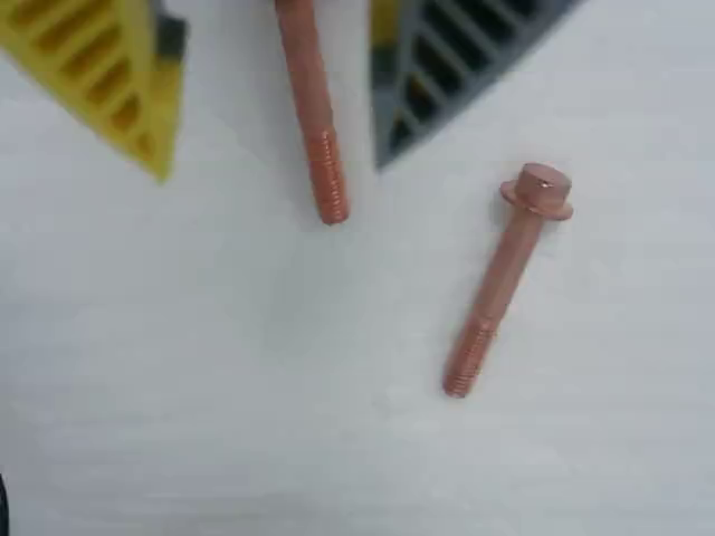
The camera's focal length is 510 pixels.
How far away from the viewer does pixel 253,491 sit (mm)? Roughly 232 mm from the viewpoint.
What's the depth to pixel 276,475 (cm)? It's 23.2 cm away.
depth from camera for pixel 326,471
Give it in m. It's about 0.232 m away.
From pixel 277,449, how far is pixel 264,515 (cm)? About 3.0 cm.
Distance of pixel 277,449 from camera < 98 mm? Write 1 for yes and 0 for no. 0
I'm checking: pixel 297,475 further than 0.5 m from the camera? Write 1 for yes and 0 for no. 0
